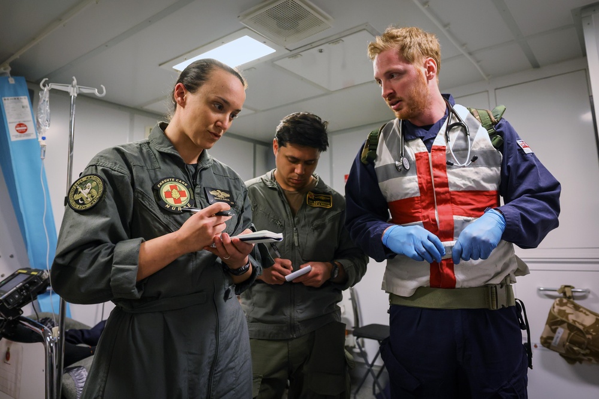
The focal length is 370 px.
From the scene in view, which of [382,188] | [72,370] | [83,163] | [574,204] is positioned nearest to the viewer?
[382,188]

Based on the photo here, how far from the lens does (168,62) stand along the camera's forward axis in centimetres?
281

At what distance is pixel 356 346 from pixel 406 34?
3.54 metres

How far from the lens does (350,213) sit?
4.74ft

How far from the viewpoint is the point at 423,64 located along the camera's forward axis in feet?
4.36

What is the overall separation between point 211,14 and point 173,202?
1.60 m

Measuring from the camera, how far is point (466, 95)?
11.0 ft

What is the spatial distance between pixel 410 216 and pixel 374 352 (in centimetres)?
321

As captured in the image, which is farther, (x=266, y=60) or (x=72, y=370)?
(x=266, y=60)

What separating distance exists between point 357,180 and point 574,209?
229 centimetres

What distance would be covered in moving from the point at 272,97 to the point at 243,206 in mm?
2463

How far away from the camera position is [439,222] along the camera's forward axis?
1197mm

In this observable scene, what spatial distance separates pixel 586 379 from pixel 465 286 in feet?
7.64

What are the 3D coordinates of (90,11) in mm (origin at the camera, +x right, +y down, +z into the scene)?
(-1225, -1104, 2182)

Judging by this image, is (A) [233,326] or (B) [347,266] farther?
(B) [347,266]

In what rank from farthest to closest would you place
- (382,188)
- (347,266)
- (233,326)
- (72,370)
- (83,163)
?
(83,163) → (72,370) → (347,266) → (382,188) → (233,326)

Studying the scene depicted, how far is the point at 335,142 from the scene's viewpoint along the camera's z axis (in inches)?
178

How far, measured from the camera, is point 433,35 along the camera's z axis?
1444mm

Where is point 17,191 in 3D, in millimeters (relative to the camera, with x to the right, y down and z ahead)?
(-2134, -63, 2809)

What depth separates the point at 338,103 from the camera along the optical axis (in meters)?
3.69

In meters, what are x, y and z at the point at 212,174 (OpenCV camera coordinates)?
(-0.29, -0.08, 1.23)

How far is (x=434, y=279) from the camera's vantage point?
1190 millimetres
